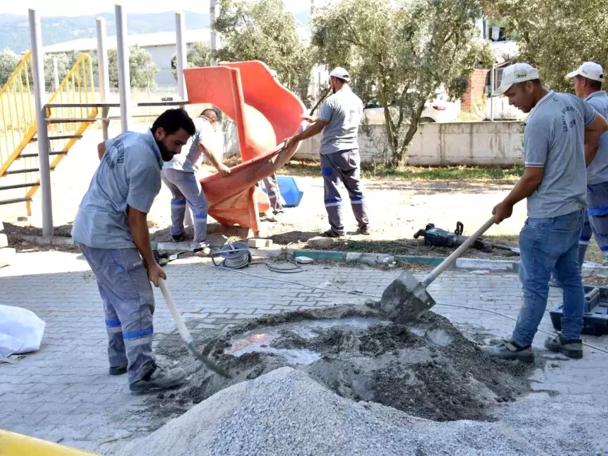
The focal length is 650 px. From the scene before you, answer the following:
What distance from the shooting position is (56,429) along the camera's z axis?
3.84 meters

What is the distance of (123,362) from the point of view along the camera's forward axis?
4707 mm

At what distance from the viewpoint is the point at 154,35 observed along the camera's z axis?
206 feet

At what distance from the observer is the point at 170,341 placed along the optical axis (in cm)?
537

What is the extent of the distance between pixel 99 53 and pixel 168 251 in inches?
131

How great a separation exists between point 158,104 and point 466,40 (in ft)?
31.2

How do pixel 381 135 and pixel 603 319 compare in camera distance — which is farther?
pixel 381 135

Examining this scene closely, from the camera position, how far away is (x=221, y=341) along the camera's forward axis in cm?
504

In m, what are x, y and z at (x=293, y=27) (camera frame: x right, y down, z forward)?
(-0.29, -5.74, 18.71)

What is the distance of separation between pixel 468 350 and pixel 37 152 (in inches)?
334

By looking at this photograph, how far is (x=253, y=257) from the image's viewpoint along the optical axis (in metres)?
8.37

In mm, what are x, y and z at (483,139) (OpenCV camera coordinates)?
(4735, -2330, 17098)

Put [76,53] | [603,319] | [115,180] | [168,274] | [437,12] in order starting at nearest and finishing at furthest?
[115,180], [603,319], [168,274], [437,12], [76,53]

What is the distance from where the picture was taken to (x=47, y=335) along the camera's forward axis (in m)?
5.64

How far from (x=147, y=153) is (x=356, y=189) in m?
4.99

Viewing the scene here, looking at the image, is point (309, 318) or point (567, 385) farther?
point (309, 318)

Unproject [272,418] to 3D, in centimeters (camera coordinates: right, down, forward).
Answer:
(-14, 85, 292)

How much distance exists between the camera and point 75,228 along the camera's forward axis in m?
4.34

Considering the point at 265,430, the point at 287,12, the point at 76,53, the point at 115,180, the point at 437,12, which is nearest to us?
the point at 265,430

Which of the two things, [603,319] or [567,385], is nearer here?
[567,385]

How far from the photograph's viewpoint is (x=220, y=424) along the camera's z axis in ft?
9.56

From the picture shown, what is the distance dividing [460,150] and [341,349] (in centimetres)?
1372

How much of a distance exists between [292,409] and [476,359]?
1.97 m
